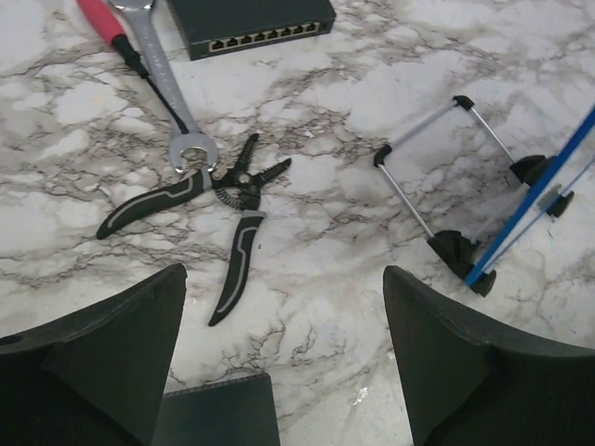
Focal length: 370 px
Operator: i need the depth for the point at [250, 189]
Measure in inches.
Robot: about 12.8 inches
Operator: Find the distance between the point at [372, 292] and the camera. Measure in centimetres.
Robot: about 33.3 centimetres
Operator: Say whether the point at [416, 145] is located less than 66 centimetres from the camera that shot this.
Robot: yes
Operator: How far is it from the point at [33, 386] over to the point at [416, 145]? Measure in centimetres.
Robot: about 38.3 centimetres
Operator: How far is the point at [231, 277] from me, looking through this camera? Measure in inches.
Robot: about 11.8 inches
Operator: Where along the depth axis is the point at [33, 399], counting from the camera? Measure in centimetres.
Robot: about 6.3 centimetres
